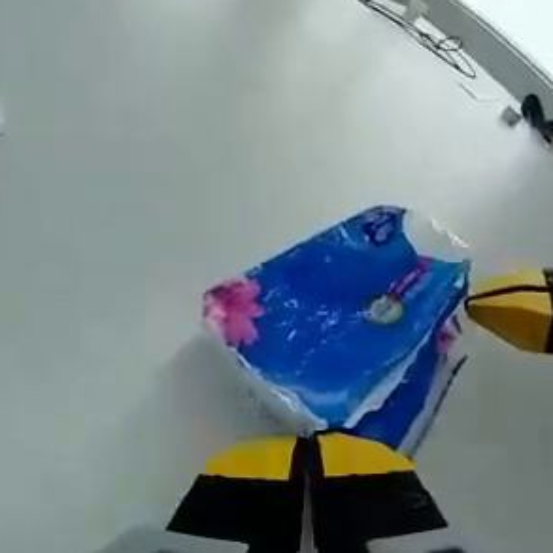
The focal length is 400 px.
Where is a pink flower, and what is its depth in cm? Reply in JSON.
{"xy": [231, 304], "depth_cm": 13.9}
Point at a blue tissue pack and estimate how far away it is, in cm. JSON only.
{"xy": [340, 327], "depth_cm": 15.2}
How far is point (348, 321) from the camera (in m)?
0.156
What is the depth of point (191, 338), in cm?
16.4
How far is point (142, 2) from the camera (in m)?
0.328
